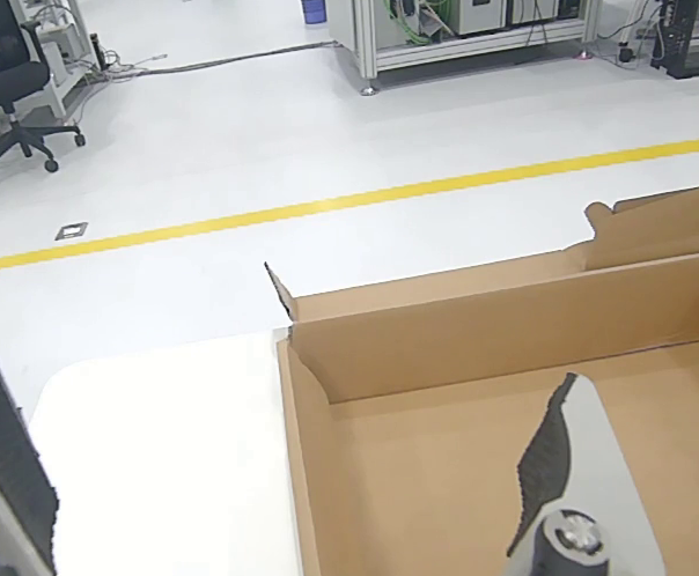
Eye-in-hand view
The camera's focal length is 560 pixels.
At what distance from the camera does the surface at (159, 20) appear (metres)? -> It's roughly 4.88 metres from the lens.
What's the depth of the surface at (254, 20) in this frame (metres)? -> About 4.56 metres from the camera.
Report the depth difference of the surface at (660, 44) with respect to the surface at (506, 521). (in metres) -> 2.69 metres farther.
What's the z-distance of the surface at (668, 508) from the camera (metres)? -> Depth: 0.32 metres.
Camera-to-surface at (225, 178) range (metres)? -> I'd say 2.46 metres.
